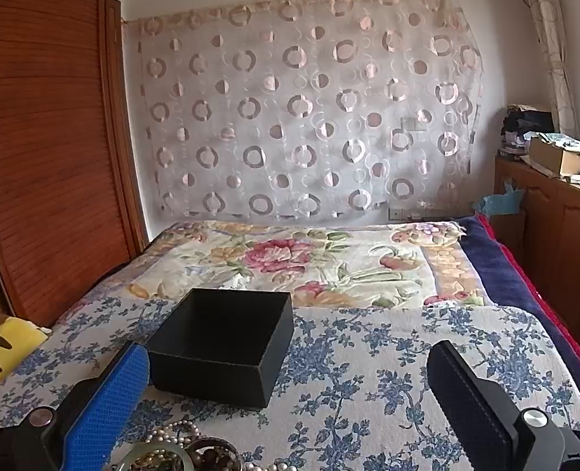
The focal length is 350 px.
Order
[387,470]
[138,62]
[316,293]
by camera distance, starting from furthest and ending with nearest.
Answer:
1. [138,62]
2. [316,293]
3. [387,470]

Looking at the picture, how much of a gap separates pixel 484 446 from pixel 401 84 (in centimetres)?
217.8

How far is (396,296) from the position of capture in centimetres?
96.2

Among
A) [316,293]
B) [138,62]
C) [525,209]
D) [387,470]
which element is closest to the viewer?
[387,470]

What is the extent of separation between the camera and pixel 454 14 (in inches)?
65.75

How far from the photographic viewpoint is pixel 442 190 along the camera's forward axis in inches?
81.56

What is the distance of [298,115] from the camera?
206.6cm

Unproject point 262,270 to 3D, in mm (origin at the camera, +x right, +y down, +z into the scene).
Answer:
(-97, 122, 1213)

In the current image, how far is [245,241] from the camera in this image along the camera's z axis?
1480 millimetres

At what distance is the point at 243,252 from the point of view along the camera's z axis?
1379 millimetres

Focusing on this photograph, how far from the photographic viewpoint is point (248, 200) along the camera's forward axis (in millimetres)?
2301

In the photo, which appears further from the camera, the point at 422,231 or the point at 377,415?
the point at 422,231

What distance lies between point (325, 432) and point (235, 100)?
2129 mm

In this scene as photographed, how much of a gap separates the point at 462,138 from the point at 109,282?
2.072 m

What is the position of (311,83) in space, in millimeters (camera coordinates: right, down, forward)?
(131, -942, 1985)

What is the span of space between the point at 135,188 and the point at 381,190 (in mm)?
1702

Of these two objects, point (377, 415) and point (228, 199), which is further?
point (228, 199)

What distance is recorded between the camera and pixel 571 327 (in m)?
1.139

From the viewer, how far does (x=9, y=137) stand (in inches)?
29.47

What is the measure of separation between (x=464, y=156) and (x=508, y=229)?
592 millimetres

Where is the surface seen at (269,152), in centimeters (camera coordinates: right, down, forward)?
(-13.2, -53.5, 217.0)

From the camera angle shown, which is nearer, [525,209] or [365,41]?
[525,209]

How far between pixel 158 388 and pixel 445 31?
230.4 centimetres
